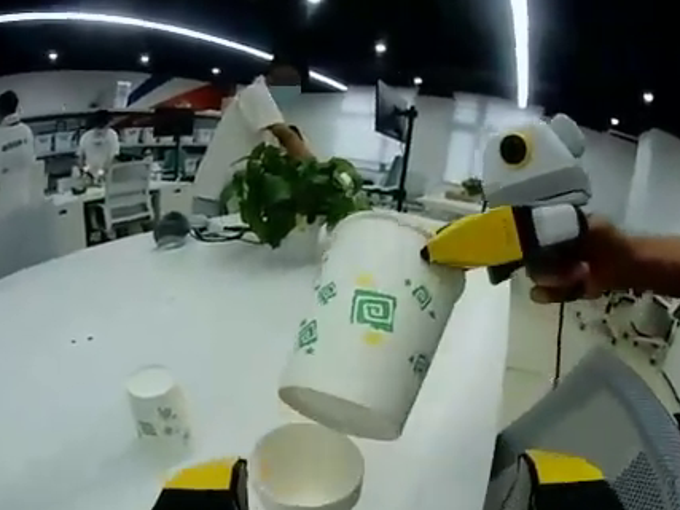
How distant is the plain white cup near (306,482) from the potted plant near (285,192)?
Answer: 669 mm
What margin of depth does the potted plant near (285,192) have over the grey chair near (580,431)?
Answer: 531 mm
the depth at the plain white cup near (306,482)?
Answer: 171 mm
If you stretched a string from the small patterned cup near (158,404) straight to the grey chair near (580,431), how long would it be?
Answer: 406 mm
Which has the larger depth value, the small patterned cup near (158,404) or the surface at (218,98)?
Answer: the surface at (218,98)
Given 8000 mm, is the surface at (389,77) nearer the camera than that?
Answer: yes
